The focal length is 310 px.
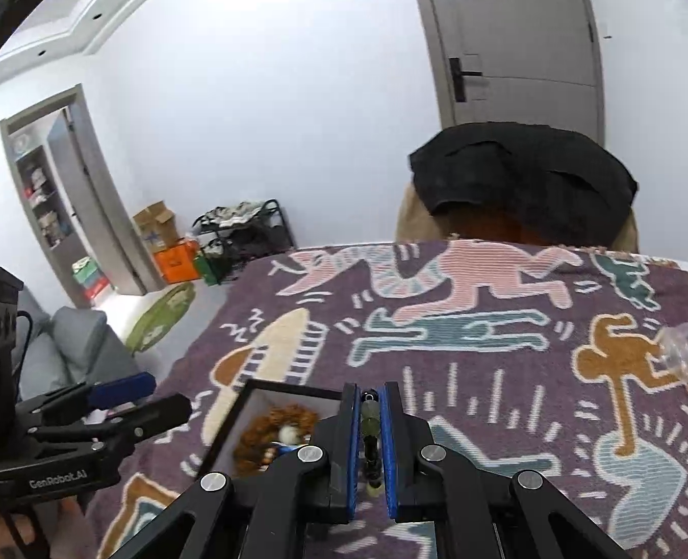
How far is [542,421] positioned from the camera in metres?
0.215

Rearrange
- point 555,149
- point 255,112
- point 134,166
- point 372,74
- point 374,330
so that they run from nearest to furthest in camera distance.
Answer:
point 374,330
point 555,149
point 372,74
point 255,112
point 134,166

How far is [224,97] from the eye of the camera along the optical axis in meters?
1.563

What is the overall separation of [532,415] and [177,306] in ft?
7.817

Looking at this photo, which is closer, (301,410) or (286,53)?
(301,410)

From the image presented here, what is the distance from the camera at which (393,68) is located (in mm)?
1277

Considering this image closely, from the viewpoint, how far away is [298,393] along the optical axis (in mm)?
259

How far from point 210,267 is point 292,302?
189.8cm

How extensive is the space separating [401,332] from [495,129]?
1.629ft

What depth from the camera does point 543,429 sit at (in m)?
0.209

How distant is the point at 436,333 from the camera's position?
33.9 cm

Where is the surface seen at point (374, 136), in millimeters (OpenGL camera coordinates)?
(147, 748, -1520)

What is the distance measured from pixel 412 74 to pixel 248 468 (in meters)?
1.617

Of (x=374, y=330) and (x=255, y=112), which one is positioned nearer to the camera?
(x=374, y=330)

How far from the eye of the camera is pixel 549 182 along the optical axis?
480 mm

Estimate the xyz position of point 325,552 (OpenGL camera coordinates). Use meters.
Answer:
(-0.019, -0.205, -0.172)

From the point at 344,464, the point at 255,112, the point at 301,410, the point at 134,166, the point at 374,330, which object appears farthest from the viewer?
the point at 134,166

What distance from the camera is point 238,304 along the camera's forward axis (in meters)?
0.488

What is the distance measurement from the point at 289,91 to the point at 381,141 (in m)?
0.579

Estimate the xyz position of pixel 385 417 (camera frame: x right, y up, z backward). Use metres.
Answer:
(0.013, -0.043, -0.091)

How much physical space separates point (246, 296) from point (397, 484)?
0.471 meters

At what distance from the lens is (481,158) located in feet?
1.749

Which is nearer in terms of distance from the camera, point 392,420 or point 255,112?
point 392,420
